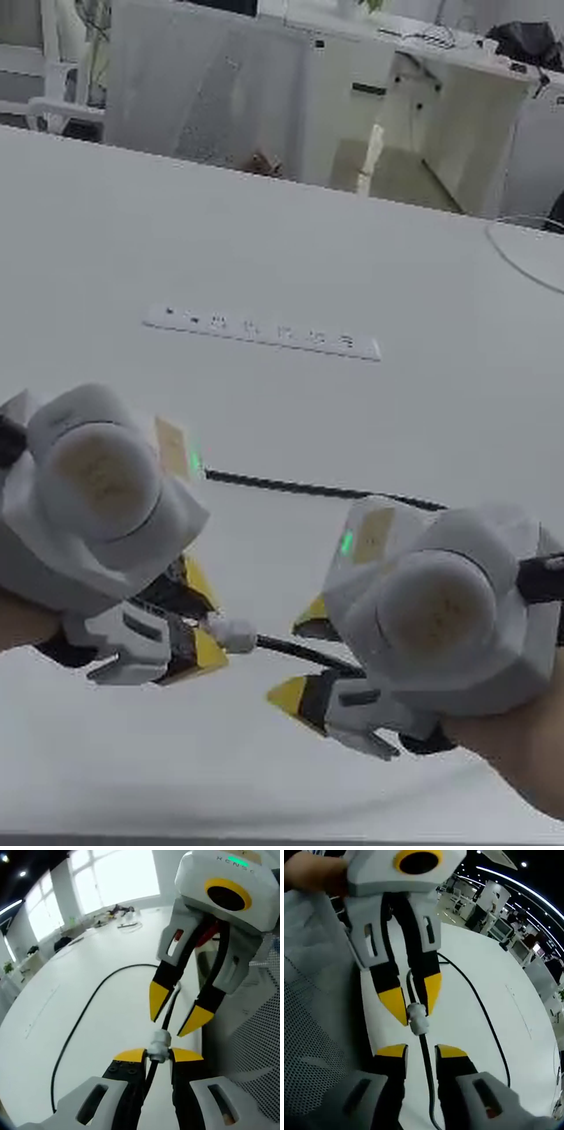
1. Please determine how far apart the gland seen at column 158, row 1043 and pixel column 187, row 1042 are.
14.5 cm
2. I need to know: is pixel column 85, row 948 nearer the camera than the gland seen at column 158, row 1043 is?
no
3. quick check: pixel column 178, row 939 or pixel column 162, row 1092 closer to cam?
pixel column 178, row 939
4. Which of these is closer to the viewer: pixel column 105, row 938 or pixel column 211, row 1026?
pixel column 211, row 1026
5. am i right that pixel column 187, row 1042 is further from camera than pixel column 101, row 1042
no
6. I need the actual distance from pixel column 178, row 939 to pixel column 101, row 1042, not the on-screen one.
25.8 cm
